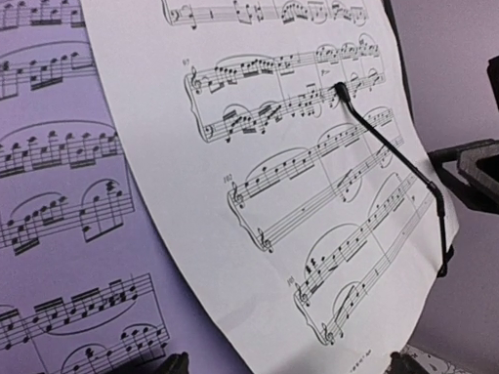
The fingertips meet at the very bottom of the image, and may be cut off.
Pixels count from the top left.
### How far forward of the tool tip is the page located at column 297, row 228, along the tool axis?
Around 6.2 cm

